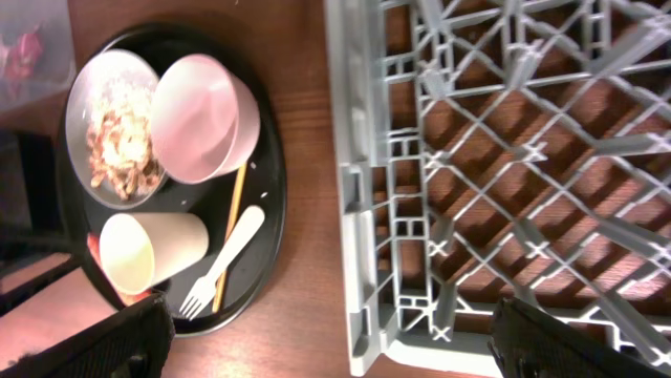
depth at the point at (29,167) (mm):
502
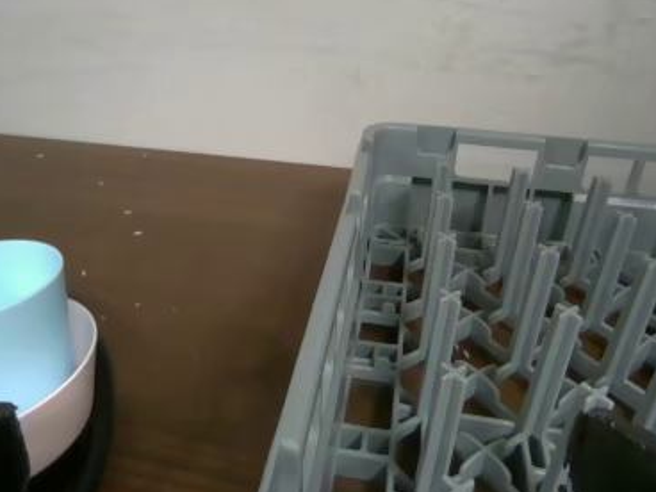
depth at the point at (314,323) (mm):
240
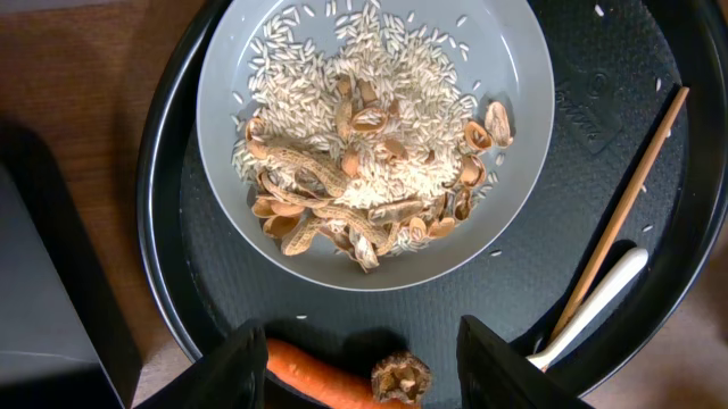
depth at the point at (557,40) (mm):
208
